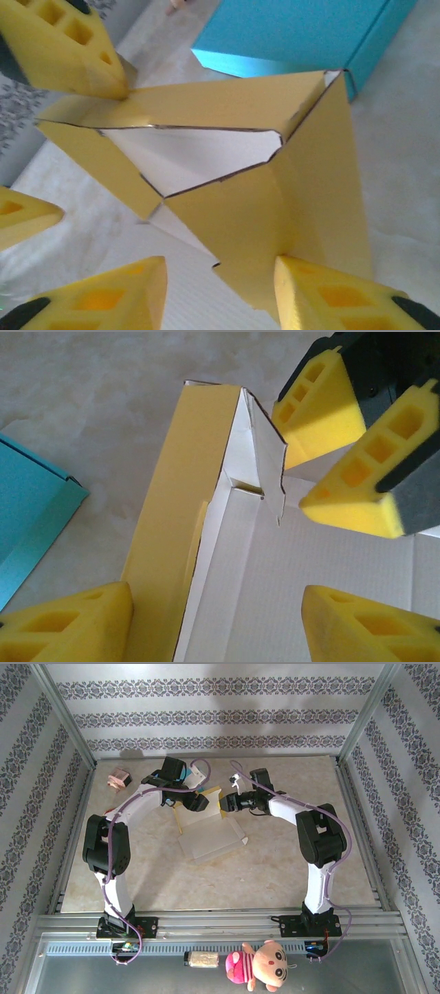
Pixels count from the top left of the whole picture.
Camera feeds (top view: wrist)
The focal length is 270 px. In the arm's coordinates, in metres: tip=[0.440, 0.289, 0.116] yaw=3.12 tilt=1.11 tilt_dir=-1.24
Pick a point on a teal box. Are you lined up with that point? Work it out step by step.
Teal box: pixel (302, 34)
Where the gripper would land if lowered straight down: (227, 271)
Gap right in the picture ~ 0.038 m
Gap up in the picture ~ 0.187 m
Picture right, in the arm's axes = (cos(yaw), sin(yaw)) = (cos(3.12), sin(3.12)) = (-1.000, 0.022)
Picture up, in the arm's axes = (-sin(yaw), cos(yaw)) = (-0.022, -1.000)
Move = gap right * picture right + gap up * picture up = 0.038 * (-1.000, 0.022) + 0.187 * (-0.022, -1.000) = (-0.042, -0.186) m
New position = tip + move = (0.440, 0.289) + (-0.042, -0.186) = (0.398, 0.103) m
Distance to move = sqrt((-0.042)**2 + (-0.186)**2) = 0.191 m
Lined up (within 0.02 m)? 0.191 >= 0.02, so no
